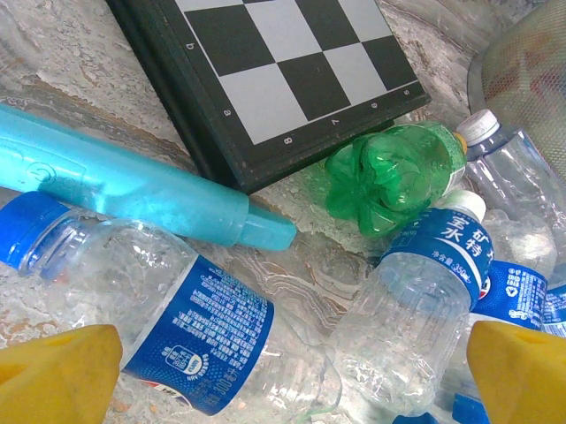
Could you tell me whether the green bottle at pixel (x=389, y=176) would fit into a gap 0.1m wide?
yes
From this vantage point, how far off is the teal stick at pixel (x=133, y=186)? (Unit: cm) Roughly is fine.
about 16cm
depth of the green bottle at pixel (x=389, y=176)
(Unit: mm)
about 188mm
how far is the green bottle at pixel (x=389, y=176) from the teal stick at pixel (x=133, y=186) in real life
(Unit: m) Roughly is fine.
about 0.13m
